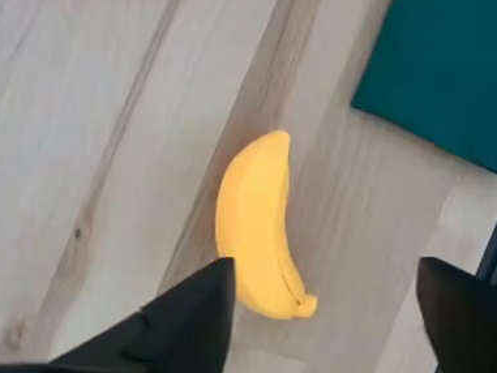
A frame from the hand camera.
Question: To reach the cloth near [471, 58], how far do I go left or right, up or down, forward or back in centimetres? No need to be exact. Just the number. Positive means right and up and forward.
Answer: (+9, +5, +16)

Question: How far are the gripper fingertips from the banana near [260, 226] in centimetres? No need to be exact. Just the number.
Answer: 9

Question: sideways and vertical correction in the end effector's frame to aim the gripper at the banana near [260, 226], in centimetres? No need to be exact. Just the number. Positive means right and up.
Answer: (-3, -2)

